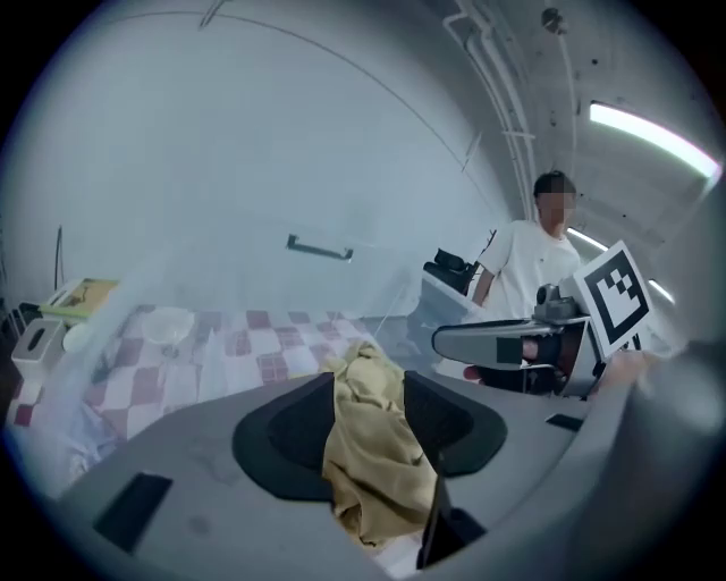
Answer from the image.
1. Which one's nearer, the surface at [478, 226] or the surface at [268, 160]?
The surface at [268, 160].
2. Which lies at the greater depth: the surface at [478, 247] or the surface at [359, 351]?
The surface at [478, 247].
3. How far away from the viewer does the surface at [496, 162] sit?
1.79 m.
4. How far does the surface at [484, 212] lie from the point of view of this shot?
2.19 m.
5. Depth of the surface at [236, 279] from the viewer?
0.38 m.
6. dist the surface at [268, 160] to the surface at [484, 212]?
2.80 m.
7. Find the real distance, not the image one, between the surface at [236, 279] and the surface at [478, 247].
3.17 m.
